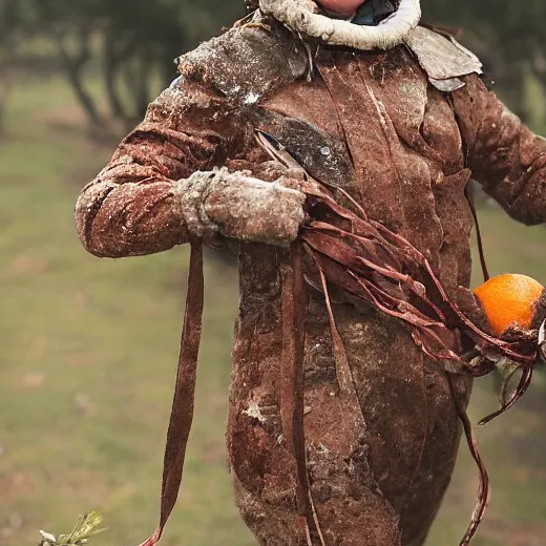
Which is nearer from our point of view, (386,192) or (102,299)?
(386,192)

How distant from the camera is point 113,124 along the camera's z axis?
47.0 feet

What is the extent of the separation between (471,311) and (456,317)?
0.04m

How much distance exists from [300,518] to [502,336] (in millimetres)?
564

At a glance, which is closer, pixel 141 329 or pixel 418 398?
pixel 418 398

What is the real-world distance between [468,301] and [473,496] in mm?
2871

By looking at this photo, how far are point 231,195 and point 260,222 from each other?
75 mm

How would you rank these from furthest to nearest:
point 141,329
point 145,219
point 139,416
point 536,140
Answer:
point 141,329
point 139,416
point 536,140
point 145,219

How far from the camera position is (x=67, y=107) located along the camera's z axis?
15170 mm

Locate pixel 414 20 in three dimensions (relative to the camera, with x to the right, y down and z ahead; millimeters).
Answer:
(305, -545, 2312)

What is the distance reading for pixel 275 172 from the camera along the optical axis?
2.16 m

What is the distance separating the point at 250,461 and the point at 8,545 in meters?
2.53

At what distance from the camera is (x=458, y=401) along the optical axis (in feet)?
7.80

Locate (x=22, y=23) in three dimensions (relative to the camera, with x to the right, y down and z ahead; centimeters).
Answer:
(-292, -291, 1257)

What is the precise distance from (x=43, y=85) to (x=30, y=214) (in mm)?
6208

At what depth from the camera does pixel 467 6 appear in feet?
26.7

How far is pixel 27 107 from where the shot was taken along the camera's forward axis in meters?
14.6

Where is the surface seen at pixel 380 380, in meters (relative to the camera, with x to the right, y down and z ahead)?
(0.23, 0.23, 2.28)

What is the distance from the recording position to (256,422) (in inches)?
91.7

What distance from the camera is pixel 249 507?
2.38m

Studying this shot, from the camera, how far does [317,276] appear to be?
2.23m

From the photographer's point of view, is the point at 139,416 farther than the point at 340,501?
Yes

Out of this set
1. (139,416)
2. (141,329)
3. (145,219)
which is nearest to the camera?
(145,219)
